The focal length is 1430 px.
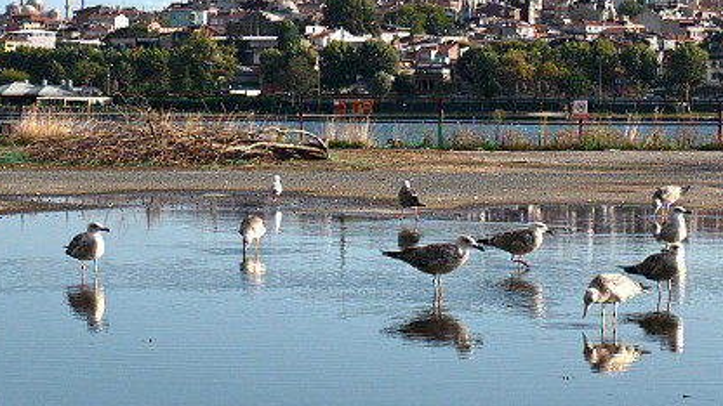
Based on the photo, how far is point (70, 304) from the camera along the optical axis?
454 inches

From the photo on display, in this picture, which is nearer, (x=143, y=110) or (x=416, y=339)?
(x=416, y=339)

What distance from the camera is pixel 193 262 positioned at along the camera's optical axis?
14.1 meters

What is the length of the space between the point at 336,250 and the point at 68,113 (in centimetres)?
3248

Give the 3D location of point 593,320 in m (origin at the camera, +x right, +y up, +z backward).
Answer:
(1.72, -0.87, -10.47)

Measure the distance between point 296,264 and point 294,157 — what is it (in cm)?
1881

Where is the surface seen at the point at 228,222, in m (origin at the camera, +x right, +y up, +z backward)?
(-1.71, -0.26, -18.59)

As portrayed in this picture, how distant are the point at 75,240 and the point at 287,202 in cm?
880

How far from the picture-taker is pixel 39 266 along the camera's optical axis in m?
14.0

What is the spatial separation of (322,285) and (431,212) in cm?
753

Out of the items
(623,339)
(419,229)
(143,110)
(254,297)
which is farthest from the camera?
(143,110)

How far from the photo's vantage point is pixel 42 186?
997 inches

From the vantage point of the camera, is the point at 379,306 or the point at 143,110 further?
the point at 143,110

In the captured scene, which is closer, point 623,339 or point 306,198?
point 623,339

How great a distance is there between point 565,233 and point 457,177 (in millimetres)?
10859

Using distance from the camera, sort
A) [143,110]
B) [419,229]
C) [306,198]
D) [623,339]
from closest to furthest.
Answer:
[623,339]
[419,229]
[306,198]
[143,110]

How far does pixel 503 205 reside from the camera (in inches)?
829

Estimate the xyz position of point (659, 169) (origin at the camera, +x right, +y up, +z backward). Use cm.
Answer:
(647, 74, -3064)

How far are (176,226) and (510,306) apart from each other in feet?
25.6

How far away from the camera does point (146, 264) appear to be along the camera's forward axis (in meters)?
14.0

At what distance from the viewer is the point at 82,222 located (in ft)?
61.7

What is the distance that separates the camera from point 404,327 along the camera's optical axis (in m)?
10.3

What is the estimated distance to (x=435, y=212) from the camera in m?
19.9
